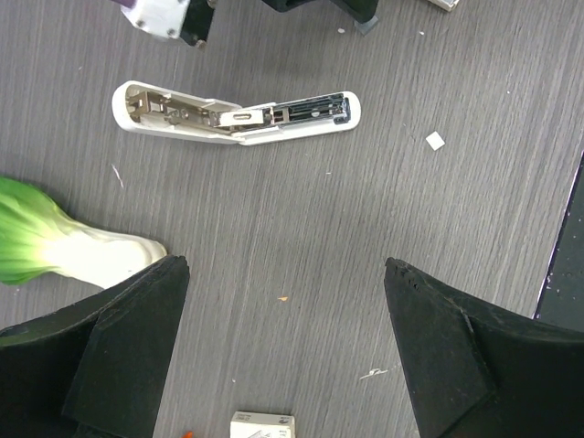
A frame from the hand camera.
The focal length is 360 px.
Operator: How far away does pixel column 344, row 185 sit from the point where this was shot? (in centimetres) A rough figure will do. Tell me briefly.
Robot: Looking through the camera, pixel column 344, row 185 is about 29 centimetres away.
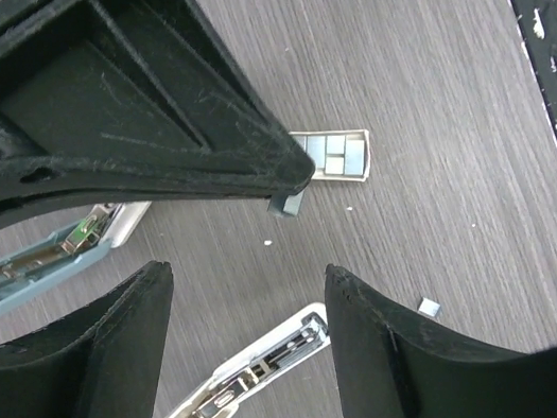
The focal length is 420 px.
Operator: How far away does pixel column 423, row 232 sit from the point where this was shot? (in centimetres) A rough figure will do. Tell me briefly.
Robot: Looking through the camera, pixel column 423, row 232 is about 28 centimetres away.
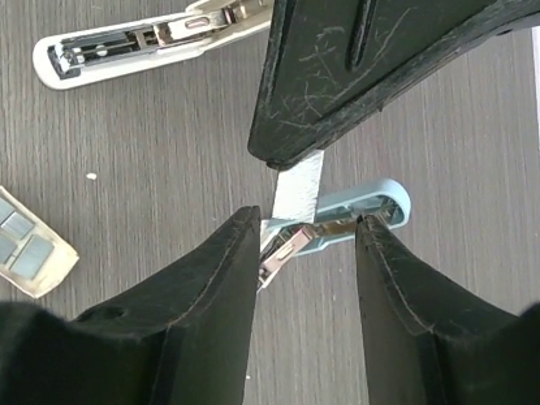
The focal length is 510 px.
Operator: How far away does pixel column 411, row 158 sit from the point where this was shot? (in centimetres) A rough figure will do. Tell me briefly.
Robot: Looking through the camera, pixel column 411, row 158 is about 46 centimetres away.
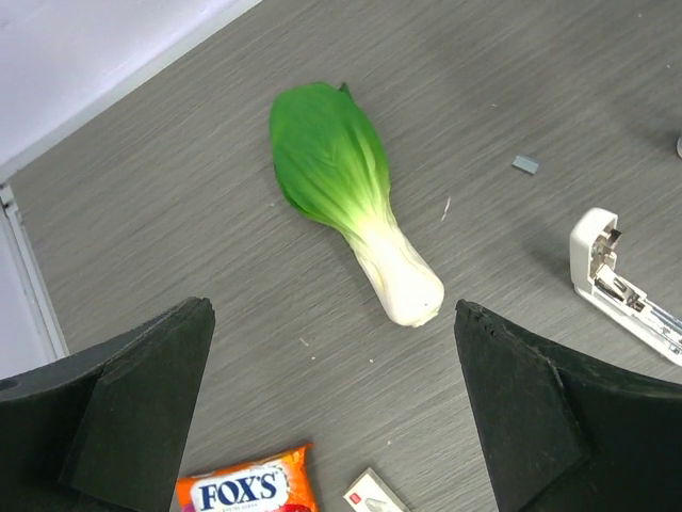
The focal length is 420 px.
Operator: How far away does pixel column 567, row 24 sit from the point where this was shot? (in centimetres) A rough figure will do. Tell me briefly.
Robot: Looking through the camera, pixel column 567, row 24 is about 40 centimetres away.
